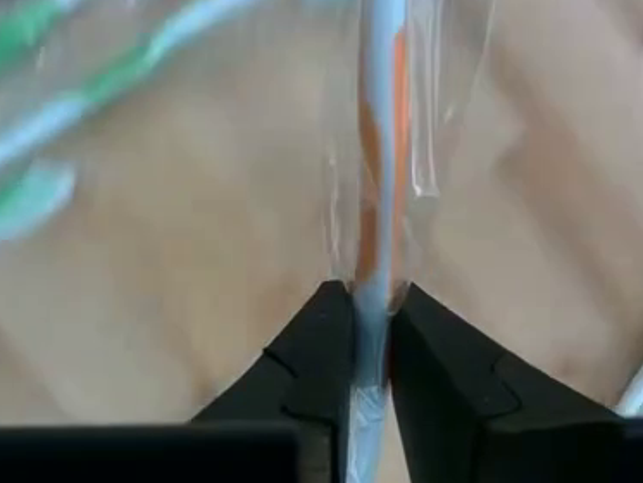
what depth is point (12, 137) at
17.5 cm
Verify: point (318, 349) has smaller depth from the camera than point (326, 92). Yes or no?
Yes
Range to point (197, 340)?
18.7 cm
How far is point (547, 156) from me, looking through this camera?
17.4 cm
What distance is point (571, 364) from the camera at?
18.3 cm
